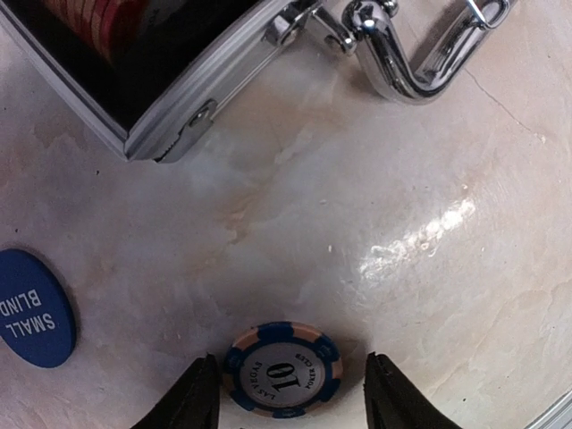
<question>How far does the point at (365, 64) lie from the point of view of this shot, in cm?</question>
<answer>Roughly 6.8 centimetres.</answer>
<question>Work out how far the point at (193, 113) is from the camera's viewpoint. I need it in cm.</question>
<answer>6.2 centimetres, roughly.</answer>
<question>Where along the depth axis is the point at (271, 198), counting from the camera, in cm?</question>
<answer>Maybe 8.8 centimetres.</answer>
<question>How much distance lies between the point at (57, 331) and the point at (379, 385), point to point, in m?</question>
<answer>roughly 0.109 metres</answer>
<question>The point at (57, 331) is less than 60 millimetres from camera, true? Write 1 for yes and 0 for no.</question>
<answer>0</answer>
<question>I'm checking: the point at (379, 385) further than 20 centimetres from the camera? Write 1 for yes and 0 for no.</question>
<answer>0</answer>
